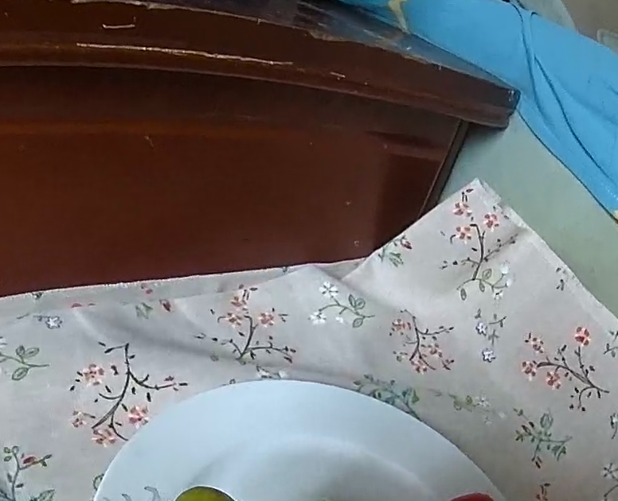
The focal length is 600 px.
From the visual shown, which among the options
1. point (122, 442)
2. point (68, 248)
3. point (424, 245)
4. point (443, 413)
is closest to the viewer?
point (122, 442)

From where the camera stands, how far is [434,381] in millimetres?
354

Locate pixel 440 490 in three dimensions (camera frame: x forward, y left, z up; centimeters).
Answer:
(26.7, -6.6, -11.3)

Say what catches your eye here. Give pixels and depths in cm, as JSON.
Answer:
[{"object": "dark wooden cabinet", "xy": [58, 172], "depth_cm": 25.4}, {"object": "white plate", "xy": [298, 425], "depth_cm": 27.1}]

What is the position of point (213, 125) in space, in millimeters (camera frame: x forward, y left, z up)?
(286, 45, 63)

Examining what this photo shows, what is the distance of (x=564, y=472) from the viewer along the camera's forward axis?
320 mm

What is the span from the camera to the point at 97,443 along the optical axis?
232 mm

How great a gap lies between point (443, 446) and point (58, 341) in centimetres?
19.9

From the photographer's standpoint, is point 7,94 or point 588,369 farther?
point 588,369

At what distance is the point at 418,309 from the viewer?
401 millimetres

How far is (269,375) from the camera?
0.999 feet

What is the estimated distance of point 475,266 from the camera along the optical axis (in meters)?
0.381

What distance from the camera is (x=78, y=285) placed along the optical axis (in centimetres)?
29.8

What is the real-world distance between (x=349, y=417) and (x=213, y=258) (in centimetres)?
12.2

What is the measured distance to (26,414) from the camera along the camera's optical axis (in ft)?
0.748

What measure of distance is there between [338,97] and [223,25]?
9.3 centimetres

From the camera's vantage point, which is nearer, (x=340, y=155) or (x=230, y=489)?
(x=230, y=489)

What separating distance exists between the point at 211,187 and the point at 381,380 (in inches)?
5.65
